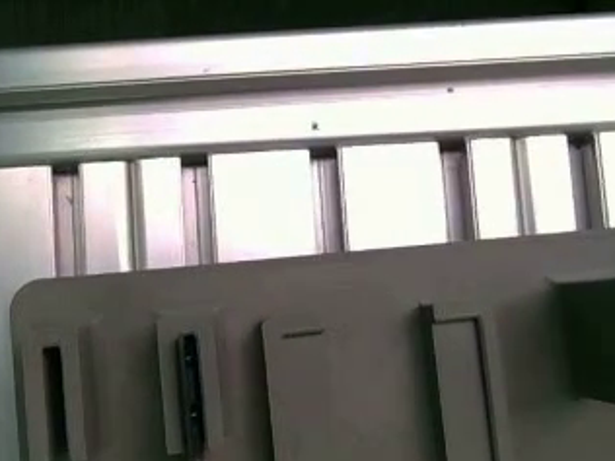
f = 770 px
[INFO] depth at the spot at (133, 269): 227 mm
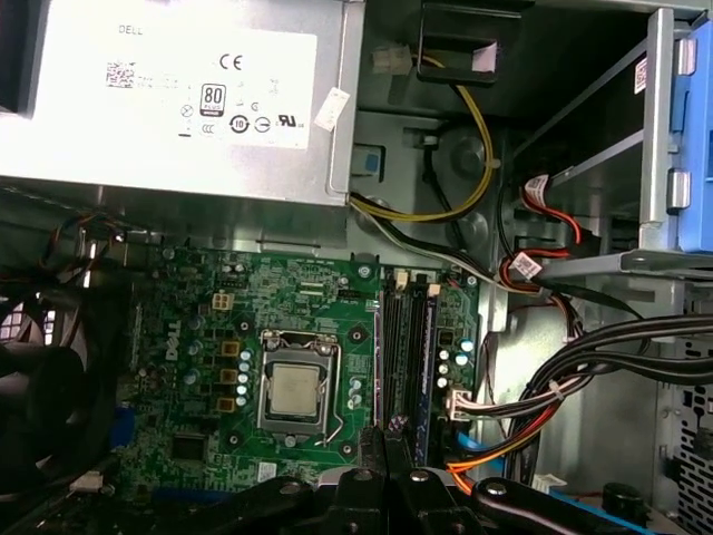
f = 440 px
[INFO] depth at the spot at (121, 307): 241 mm
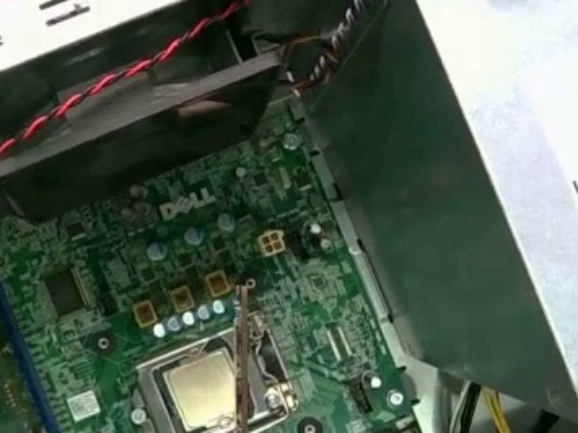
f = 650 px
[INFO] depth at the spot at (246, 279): 305 mm
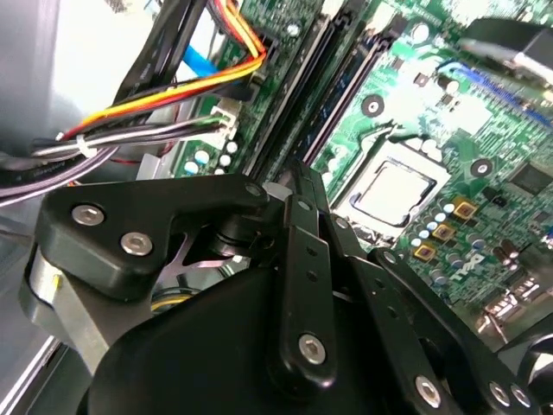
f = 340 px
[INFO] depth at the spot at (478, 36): 124 mm
